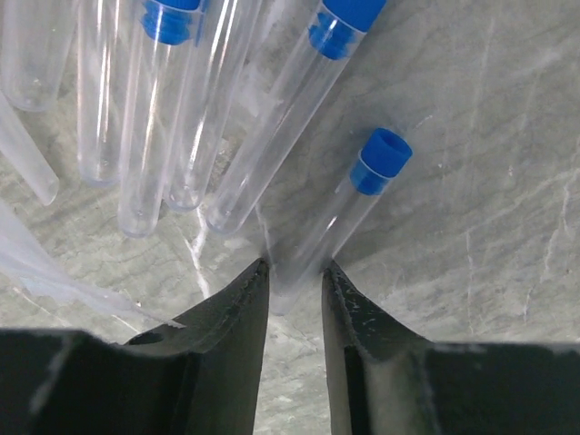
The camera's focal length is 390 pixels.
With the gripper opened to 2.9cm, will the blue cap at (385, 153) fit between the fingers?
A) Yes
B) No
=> A
